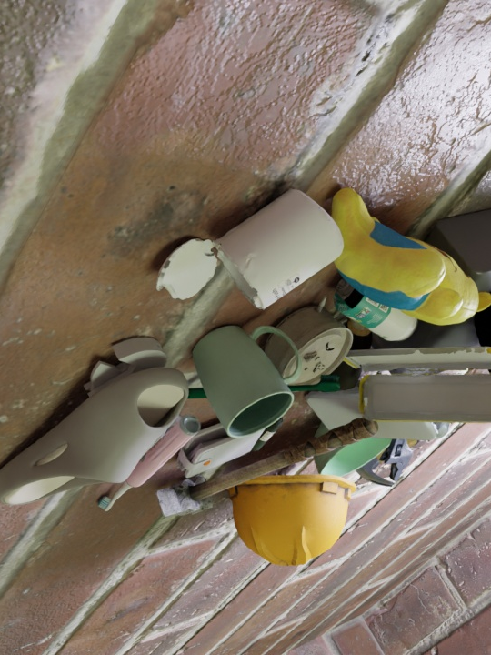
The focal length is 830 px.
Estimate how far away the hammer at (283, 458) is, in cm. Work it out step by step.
Opposite edges: (160, 507), (377, 429)
Physical size parallel to the image plane ~ 31.7 cm
Apparent size = sqrt((377 - 160)**2 + (507 - 429)**2) = 231 px
Distance = focal length * physical size / apparent size = 830 * 31.7 / 231 = 113.9 cm
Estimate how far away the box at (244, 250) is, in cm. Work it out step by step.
Opposite edges: (175, 299), (334, 220)
Physical size parallel to the image plane ~ 16.3 cm
Apparent size = sqrt((334 - 175)**2 + (299 - 220)**2) = 178 px
Distance = focal length * physical size / apparent size = 830 * 16.3 / 178 = 76.0 cm
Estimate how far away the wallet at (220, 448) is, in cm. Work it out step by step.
Opposite edges: (186, 478), (260, 430)
Physical size parallel to the image plane ~ 12.0 cm
Apparent size = sqrt((260 - 186)**2 + (478 - 430)**2) = 88 px
Distance = focal length * physical size / apparent size = 830 * 12.0 / 88 = 113.2 cm
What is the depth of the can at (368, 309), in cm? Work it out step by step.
Opposite edges: (333, 295), (410, 336)
Physical size parallel to the image plane ~ 10.2 cm
Apparent size = sqrt((410 - 333)**2 + (336 - 295)**2) = 87 px
Distance = focal length * physical size / apparent size = 830 * 10.2 / 87 = 97.3 cm
